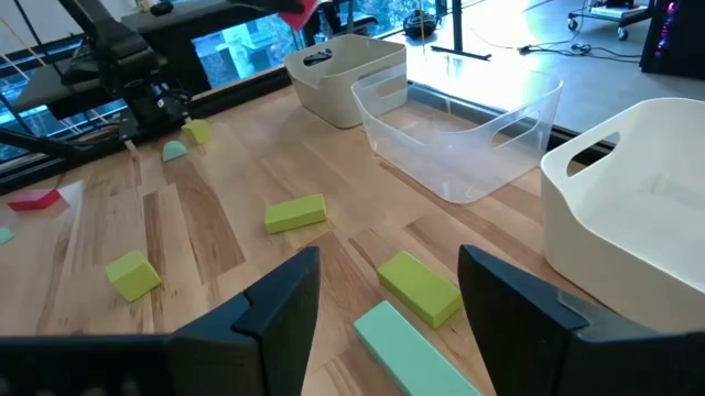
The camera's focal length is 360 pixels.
From the camera's view, does putting your hand on the left side of the teal block at column 424, row 374 and pushing move the teal block at column 424, row 374 toward the small yellow-green block at column 290, row 215?
no

To make the teal block at column 424, row 374 bump the small yellow-green block at column 290, row 215 by a sideways shove, should the shove go rightward or leftward, as the camera sees it?
leftward

If y coordinates were measured upward from the bottom edge of the photo, which of the small yellow-green block at column 290, row 215 or the teal block at column 424, row 374 would have the larger y?
the small yellow-green block

